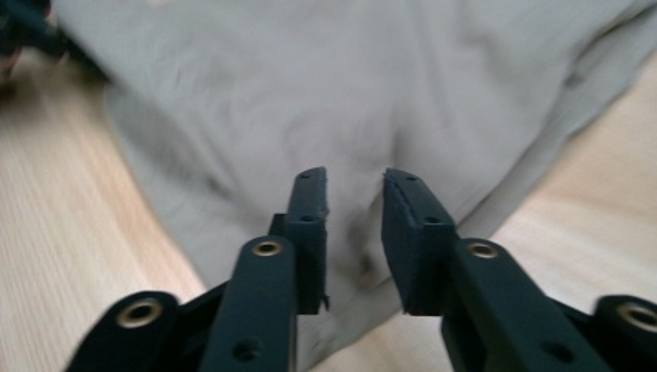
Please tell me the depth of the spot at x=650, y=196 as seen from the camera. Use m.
0.146 m.
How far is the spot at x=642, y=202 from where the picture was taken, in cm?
14.5 cm.
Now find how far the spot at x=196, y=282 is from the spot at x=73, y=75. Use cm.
21.2 cm.
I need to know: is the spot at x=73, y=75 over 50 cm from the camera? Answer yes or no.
No.
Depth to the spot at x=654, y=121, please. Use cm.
16.8 cm.
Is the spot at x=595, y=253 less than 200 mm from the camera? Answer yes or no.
Yes.
